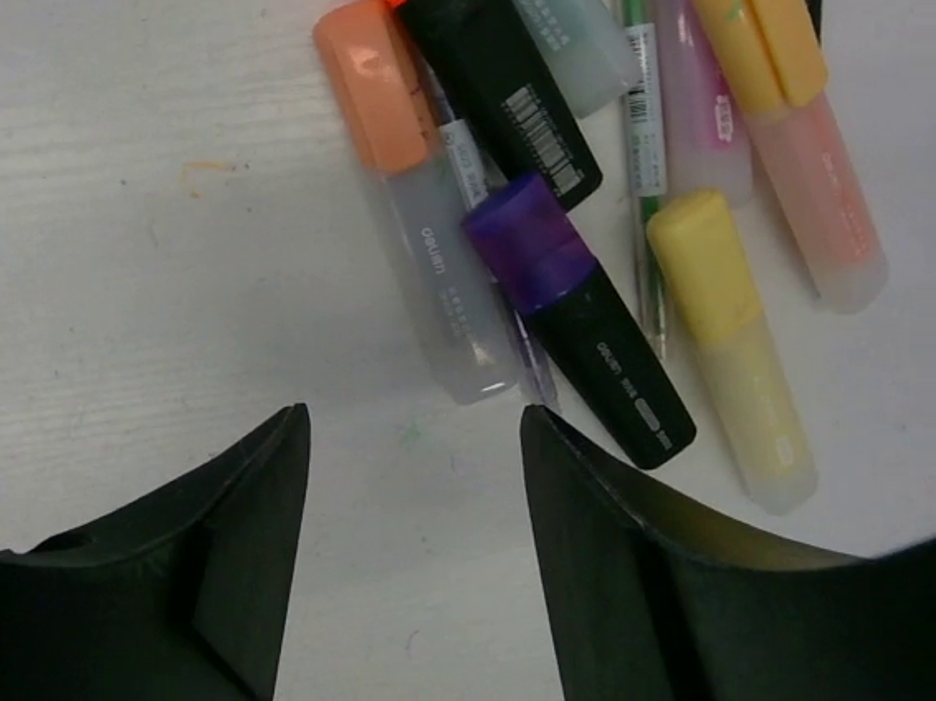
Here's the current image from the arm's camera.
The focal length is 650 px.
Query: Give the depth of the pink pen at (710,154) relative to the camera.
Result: Approx. 18.8 cm
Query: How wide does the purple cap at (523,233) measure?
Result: Approx. 2.5 cm
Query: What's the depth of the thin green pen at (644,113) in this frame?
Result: Approx. 18.7 cm
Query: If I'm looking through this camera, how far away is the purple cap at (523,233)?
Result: Approx. 17.8 cm
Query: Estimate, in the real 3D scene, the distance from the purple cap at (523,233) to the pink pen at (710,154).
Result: Approx. 6.2 cm
